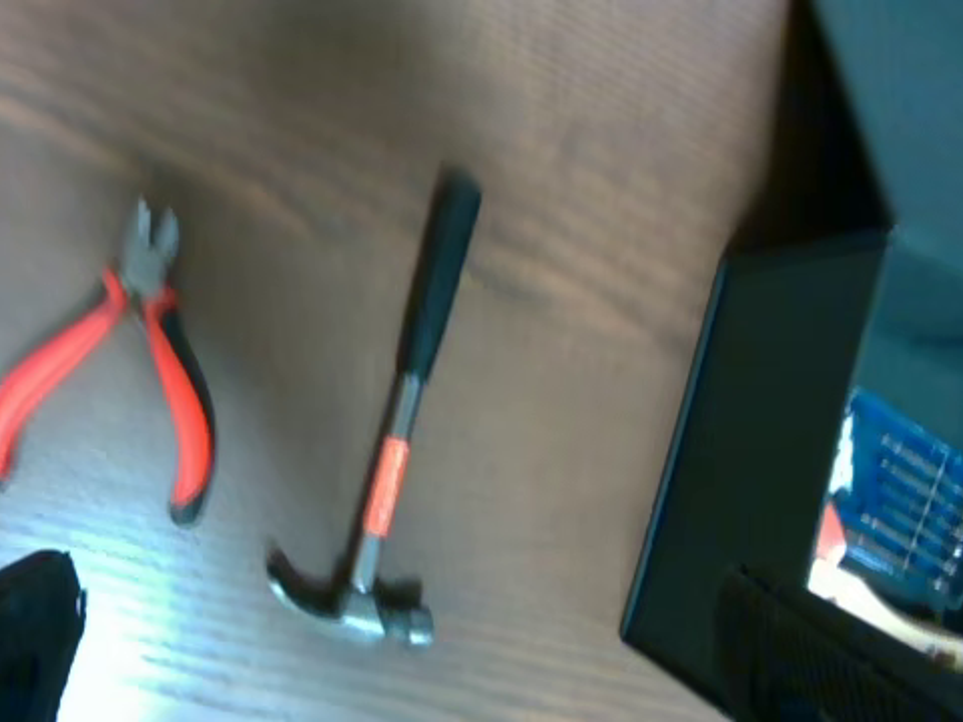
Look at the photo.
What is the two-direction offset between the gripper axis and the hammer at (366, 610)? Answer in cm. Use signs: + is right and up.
-1.2, -11.7
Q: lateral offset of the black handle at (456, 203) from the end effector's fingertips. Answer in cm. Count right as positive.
2.2
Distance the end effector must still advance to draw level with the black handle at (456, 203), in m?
0.187
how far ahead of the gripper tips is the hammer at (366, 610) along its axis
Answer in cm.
10.5
